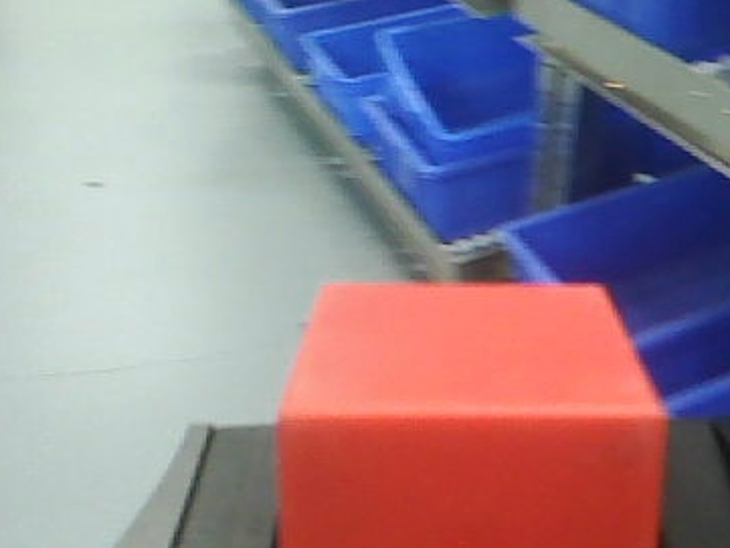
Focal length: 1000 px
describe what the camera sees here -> A red block is up close in front of the camera, with a pale floor on the left and shelves of blue bins on the right.
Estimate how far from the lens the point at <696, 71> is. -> around 3.3 ft
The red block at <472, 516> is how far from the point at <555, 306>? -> around 0.1 ft
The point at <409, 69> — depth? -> around 6.9 ft
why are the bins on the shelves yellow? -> They're blue, not yellow.
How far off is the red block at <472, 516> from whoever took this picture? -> around 0.3 ft
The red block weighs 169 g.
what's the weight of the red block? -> The red block weighs 169 g.
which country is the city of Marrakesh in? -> Morocco
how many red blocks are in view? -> There is one red block.
